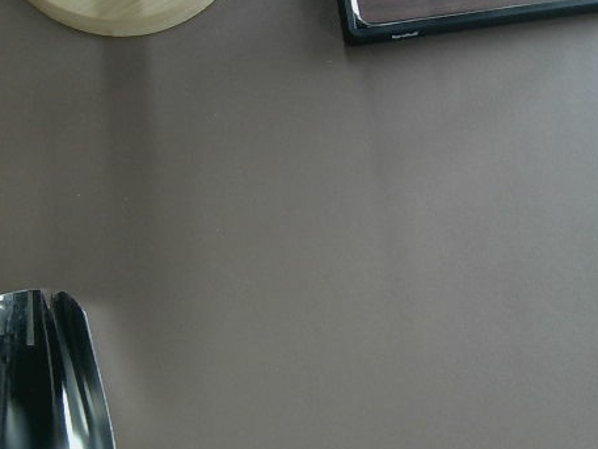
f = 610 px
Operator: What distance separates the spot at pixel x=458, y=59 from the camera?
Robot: 358 mm
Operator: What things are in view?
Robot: Round pale wooden item, black-framed item, shiny curved dark piece
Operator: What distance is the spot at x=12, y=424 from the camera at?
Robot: 302 mm
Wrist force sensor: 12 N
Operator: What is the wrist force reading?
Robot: 12 N
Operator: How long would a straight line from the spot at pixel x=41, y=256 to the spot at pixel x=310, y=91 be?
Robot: 177 mm
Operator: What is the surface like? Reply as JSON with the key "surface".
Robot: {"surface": "plain, smooth, grey-brown"}
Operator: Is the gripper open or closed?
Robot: The photo doesn't show enough of the gripper to tell.
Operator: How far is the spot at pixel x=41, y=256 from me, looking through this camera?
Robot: 334 mm
